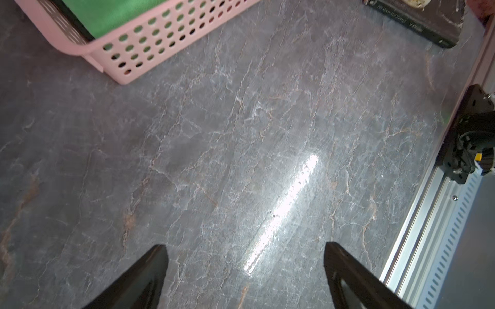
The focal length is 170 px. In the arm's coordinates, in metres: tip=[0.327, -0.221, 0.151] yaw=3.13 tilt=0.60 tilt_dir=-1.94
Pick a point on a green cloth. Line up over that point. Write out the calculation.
Green cloth: at (102, 15)
Spot straight below the gripper: (221, 203)
Error right in the image ≈ -0.141 m
Error up in the image ≈ 0.209 m
Image right, in the arm's axes = (cos(yaw), sin(yaw)) = (cos(3.13), sin(3.13)) = (-1.000, 0.012)
Image up, in the arm's axes = (-sin(yaw), cos(yaw)) = (-0.012, -1.000)
Move = error right × image right + error up × image up = -0.141 × (-1.000, 0.012) + 0.209 × (-0.012, -1.000) = (0.138, -0.211) m
Target = tip + move = (0.327, -0.221) + (0.138, -0.211) = (0.465, -0.432) m
Length of the move = √(0.138² + (-0.211)²) = 0.252 m
Lined up before the move (within 0.02 m)? 0.252 ≥ 0.02, so no
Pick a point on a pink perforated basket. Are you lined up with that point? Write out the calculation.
Pink perforated basket: at (131, 49)
Spot straight below the gripper: (221, 203)
Error right in the image ≈ -0.095 m
Error up in the image ≈ 0.153 m
Image right, in the arm's axes = (cos(yaw), sin(yaw)) = (cos(3.13), sin(3.13)) = (-1.000, 0.012)
Image up, in the arm's axes = (-sin(yaw), cos(yaw)) = (-0.012, -1.000)
Move = error right × image right + error up × image up = -0.095 × (-1.000, 0.012) + 0.153 × (-0.012, -1.000) = (0.093, -0.154) m
Target = tip + move = (0.327, -0.221) + (0.093, -0.154) = (0.420, -0.375) m
Length of the move = √(0.093² + (-0.154)²) = 0.180 m
Lined up (within 0.02 m)? 0.180 ≥ 0.02, so no
